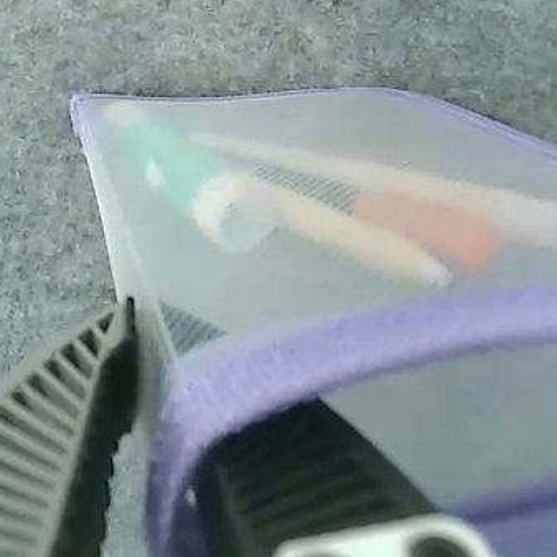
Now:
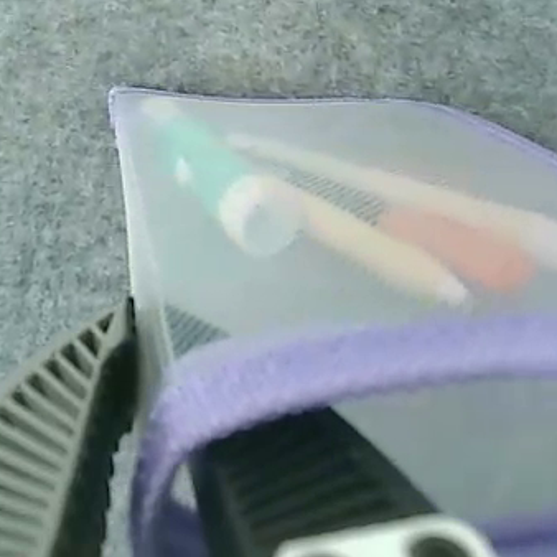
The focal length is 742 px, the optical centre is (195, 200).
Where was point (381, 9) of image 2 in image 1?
[335, 1]
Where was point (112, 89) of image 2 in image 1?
[73, 97]
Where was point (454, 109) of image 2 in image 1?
[413, 94]
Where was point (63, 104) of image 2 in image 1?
[23, 115]
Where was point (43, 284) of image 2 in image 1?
[13, 295]
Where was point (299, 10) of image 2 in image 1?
[253, 8]
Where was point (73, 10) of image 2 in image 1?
[29, 21]
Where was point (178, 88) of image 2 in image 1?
[137, 92]
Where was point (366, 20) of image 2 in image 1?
[321, 13]
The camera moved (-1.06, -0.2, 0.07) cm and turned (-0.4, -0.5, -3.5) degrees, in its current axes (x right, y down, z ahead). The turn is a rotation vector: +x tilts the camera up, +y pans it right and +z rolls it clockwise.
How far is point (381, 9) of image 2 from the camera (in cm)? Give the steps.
In image 1: (335, 1)
Lens distortion: small
With the camera's turn undone = (335, 1) rotated by (0.4, 0.5, 3.5) degrees = (354, 4)
Disparity in x = 354 - 381 = -27 px
Pixels from centre = 354 - 195 = 159 px
Depth = (focal length * move right - pixels from centre * move ahead) / disparity = (742 * (-1.06) - 159 * 0.07) / (-27) = (-786.52 - 11.13) / (-27) = -797.65 / (-27) = 29.5 cm
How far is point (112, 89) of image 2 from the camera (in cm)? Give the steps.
In image 1: (73, 97)
Lens distortion: small
With the camera's turn undone = (73, 97) rotated by (0.4, 0.5, 3.5) degrees = (86, 85)
Disparity in x = 86 - 112 = -26 px
Pixels from centre = 86 - 195 = -109 px
Depth = (focal length * move right - pixels from centre * move ahead) / disparity = (742 * (-1.06) - (-109) * 0.07) / (-26) = (-786.52 - (-7.63)) / (-26) = -778.89 / (-26) = 30.0 cm
